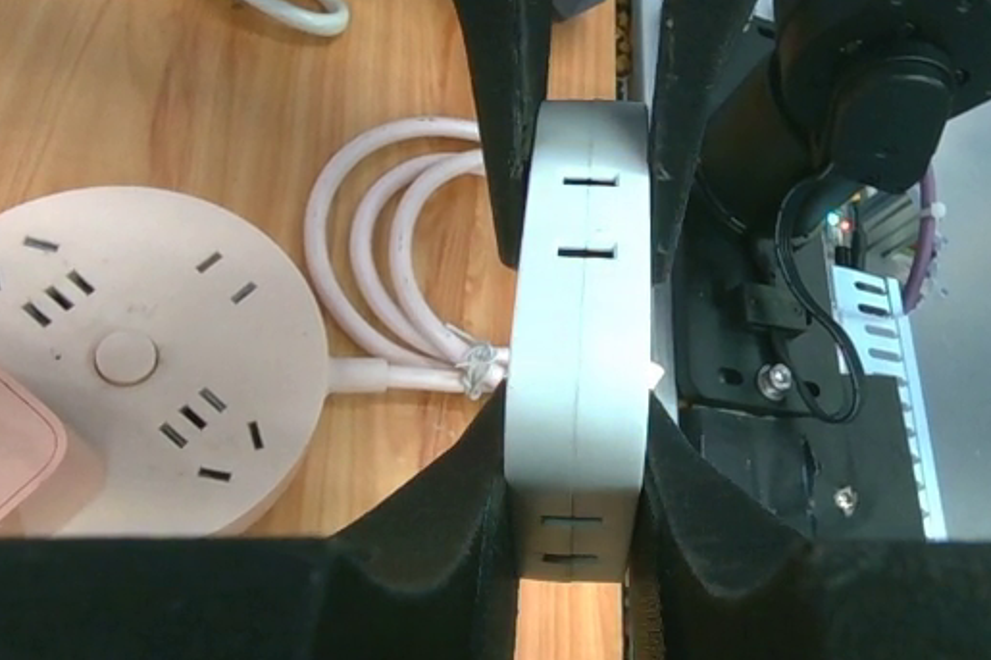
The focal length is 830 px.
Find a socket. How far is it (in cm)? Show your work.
Location: (127, 297)
Endpoints: (34, 201), (261, 515)
Apparent size = sqrt((261 - 34)**2 + (515 - 201)**2) = 387 px
Actual size ~ 10.1 cm
Depth = focal length * actual size / apparent size = 830 * 10.1 / 387 = 21.7 cm
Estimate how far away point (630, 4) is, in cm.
39.4
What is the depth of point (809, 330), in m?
0.33
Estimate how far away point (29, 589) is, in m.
0.03
